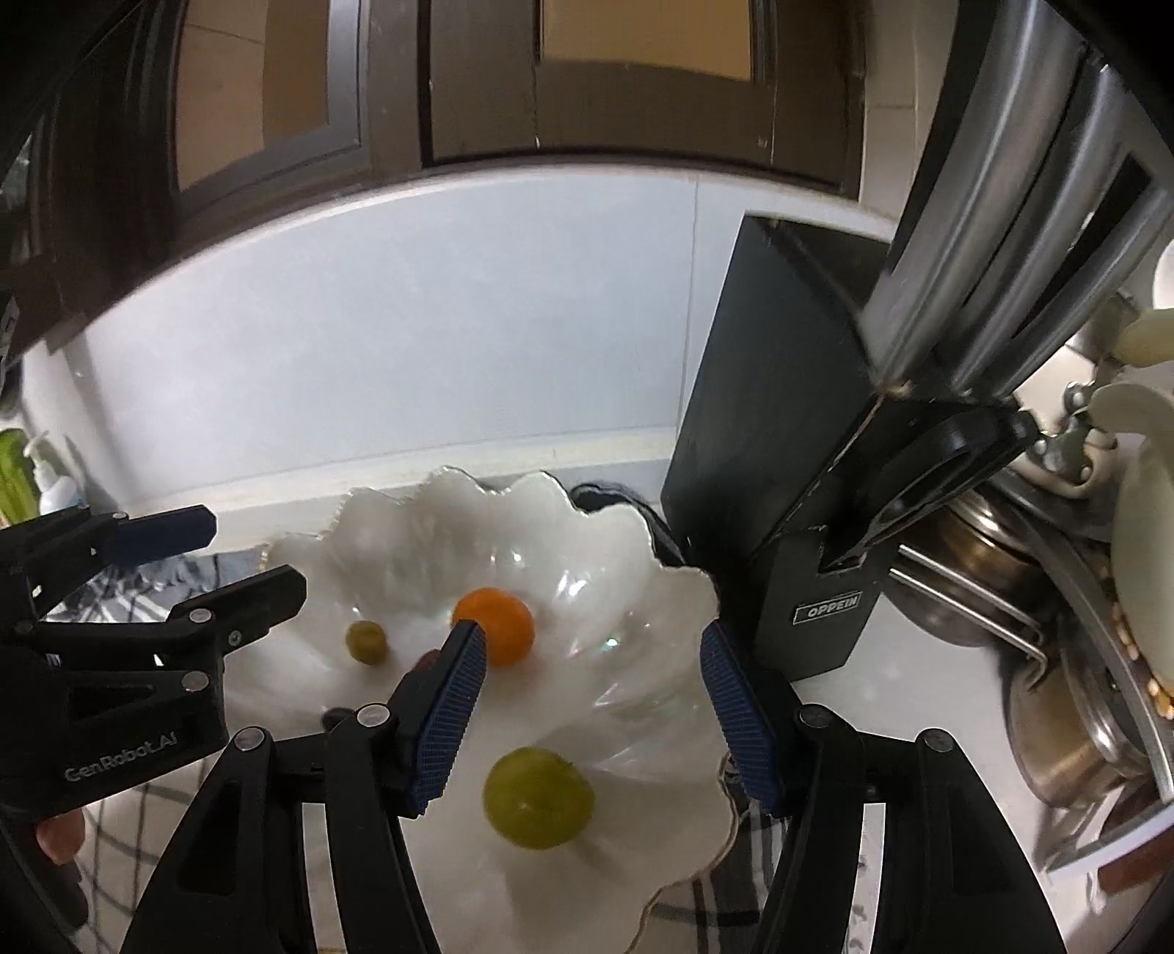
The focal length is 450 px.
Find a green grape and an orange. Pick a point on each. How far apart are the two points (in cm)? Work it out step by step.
Green grape: at (540, 803), depth ≈ 15.3 cm
Orange: at (507, 624), depth ≈ 22.7 cm
Difference in the image plane ≈ 6.2 cm
Depth difference = 22.7 − 15.3 = 7.4 cm
Distance = √(difference in the image plane² + depth difference²) = √(6.2² + 7.4²) = 9.7 cm
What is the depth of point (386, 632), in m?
0.256
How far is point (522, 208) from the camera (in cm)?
22.4
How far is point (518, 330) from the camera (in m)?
0.277
